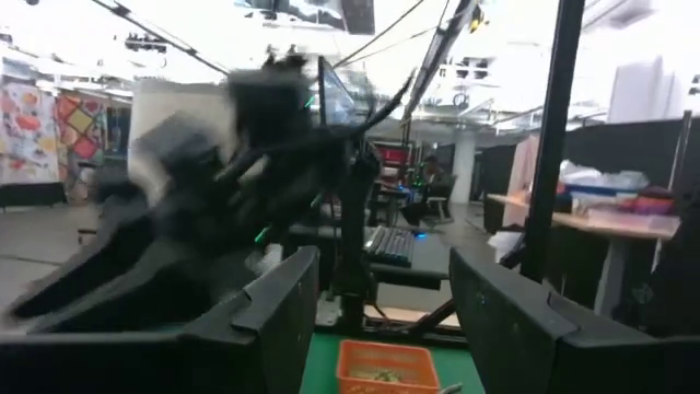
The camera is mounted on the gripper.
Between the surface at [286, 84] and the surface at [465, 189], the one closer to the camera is the surface at [286, 84].
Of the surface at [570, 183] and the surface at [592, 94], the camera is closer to the surface at [570, 183].
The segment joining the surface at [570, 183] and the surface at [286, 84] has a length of 2.58 meters.
